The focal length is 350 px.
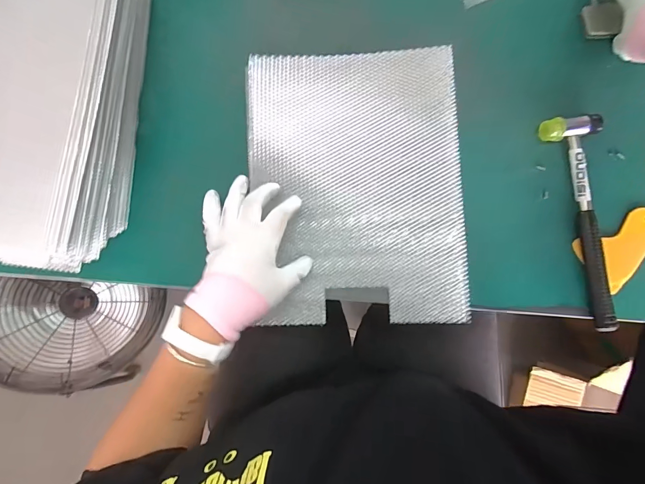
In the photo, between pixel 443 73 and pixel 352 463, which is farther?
pixel 443 73

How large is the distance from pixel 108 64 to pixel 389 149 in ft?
1.070

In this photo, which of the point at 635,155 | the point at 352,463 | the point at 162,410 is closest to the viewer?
the point at 352,463

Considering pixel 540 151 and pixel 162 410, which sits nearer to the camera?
pixel 162 410

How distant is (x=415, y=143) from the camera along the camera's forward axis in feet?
1.427

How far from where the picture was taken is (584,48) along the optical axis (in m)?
0.429

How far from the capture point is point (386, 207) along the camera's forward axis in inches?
16.96

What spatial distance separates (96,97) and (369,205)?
0.319 meters

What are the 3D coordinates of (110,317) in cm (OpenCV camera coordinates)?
(-56.1, 20.0, 93.6)

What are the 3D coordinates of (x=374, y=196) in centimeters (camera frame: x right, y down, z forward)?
(6.4, -5.6, 43.4)

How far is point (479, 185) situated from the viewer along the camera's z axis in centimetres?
46.6

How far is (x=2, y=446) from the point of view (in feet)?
4.936

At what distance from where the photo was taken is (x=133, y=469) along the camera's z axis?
286 millimetres

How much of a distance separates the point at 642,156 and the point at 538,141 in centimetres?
10.8

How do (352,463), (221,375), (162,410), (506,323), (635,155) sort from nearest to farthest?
(352,463) < (162,410) < (635,155) < (221,375) < (506,323)

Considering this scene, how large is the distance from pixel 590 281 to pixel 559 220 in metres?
0.076

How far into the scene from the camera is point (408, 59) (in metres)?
0.436

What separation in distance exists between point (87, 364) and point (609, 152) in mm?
1142

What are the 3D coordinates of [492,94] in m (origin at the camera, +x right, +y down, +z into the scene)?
(0.224, -0.193, 0.464)

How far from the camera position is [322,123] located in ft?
1.454

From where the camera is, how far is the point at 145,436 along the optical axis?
0.323 m

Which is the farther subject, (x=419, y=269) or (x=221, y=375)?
(x=221, y=375)

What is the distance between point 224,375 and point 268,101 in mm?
390
